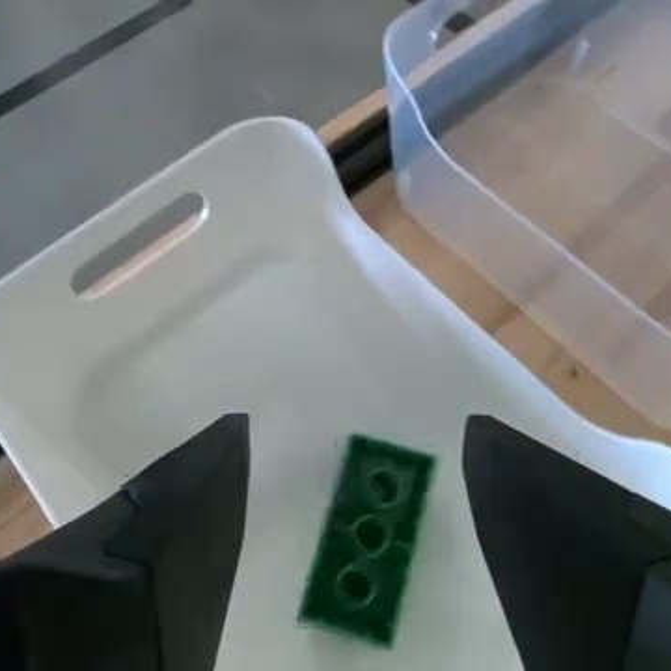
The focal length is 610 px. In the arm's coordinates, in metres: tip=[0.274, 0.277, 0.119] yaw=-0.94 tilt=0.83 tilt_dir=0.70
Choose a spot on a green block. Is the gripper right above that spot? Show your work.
Green block: pixel (366, 532)
Spot straight below the gripper: (366, 544)
Gap right in the picture ≈ 0.000 m
Gap up in the picture ≈ 0.005 m
Picture right, in the arm's axes = (cos(yaw), sin(yaw)) = (cos(-0.94), sin(-0.94)) = (0.590, -0.808)
Picture up, in the arm's axes = (-sin(yaw), cos(yaw)) = (0.808, 0.590)
Move = gap right × picture right + gap up × picture up = 0.000 × (0.590, -0.808) + 0.005 × (0.808, 0.590) = (0.004, 0.003) m
Goal = tip + move = (0.274, 0.277) + (0.004, 0.003) = (0.278, 0.280) m
Distance to move = √(0.004² + 0.003²) = 0.005 m
Lined up (within 0.02 m)? 0.005 < 0.02, so yes
